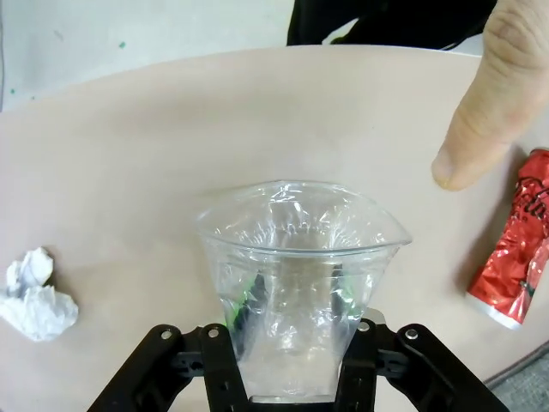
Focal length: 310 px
I'm wondering how far the crumpled white paper wad located at (34, 296) is from point (430, 335).
Approx. 19 centimeters
I'm wondering how far point (437, 107) is from point (503, 166).
Approx. 7 centimeters
I'm wondering how far point (323, 291) is from point (117, 215).
Approx. 12 centimeters
I'm wondering how far point (91, 239) is from point (229, 64).
Approx. 12 centimeters
Point (503, 166) or point (229, 64), which one's closer?
Point (229, 64)
Which is nearer to the camera, would you say: point (323, 291) or point (117, 215)?
Point (323, 291)
